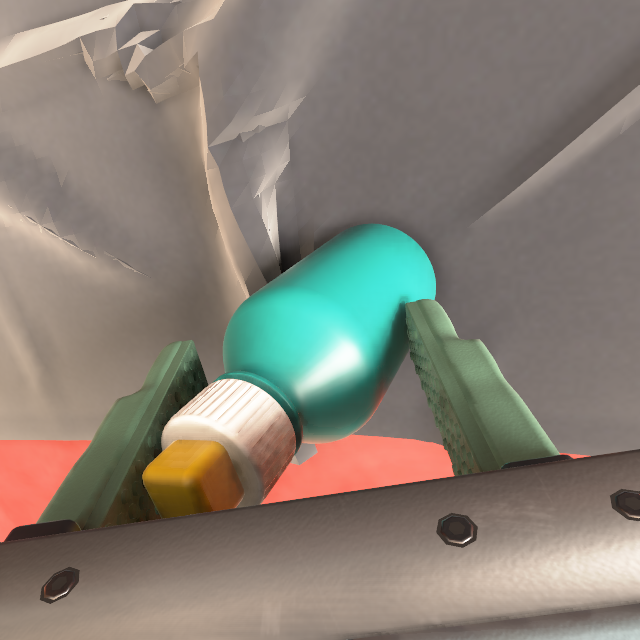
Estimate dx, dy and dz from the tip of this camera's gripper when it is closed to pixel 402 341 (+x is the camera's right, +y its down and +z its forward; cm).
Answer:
(3.1, -0.2, -0.7)

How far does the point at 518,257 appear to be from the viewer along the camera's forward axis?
0.18 metres

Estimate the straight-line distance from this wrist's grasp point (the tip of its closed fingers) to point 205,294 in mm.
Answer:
94

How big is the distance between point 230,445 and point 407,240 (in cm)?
11.3

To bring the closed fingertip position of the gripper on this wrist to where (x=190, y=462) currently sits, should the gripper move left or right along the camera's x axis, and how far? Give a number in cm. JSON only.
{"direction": "left", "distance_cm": 2.0}

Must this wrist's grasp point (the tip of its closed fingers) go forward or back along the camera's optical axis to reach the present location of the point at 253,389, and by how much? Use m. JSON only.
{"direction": "back", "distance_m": 0.045}

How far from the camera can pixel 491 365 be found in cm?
10.6

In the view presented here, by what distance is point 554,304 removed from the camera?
0.19m

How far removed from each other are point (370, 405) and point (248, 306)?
44mm

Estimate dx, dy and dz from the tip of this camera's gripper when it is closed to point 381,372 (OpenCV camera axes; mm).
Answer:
(23, 6, -24)

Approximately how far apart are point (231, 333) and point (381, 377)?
44 mm

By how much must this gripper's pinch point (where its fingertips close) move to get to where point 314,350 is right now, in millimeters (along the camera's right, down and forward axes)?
(4, -1, -33)

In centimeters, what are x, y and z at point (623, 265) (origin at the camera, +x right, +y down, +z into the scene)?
(11.6, -2.1, 17.6)

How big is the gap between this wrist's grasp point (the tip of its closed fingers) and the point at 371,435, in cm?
10.3

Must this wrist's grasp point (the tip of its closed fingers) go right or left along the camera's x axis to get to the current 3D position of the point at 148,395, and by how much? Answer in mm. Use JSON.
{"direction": "left", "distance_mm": 40}

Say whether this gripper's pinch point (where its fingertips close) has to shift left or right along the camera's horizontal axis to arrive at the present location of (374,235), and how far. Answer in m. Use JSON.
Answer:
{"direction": "right", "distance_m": 0.026}

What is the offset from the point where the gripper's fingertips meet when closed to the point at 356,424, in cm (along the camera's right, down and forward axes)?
(1.6, 2.1, -2.1)

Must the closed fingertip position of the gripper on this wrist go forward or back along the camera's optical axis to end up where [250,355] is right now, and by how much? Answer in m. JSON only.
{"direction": "back", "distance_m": 0.031}

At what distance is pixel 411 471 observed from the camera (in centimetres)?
24.3

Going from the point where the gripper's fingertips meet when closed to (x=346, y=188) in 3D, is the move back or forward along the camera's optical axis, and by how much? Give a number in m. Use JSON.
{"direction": "forward", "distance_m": 0.038}
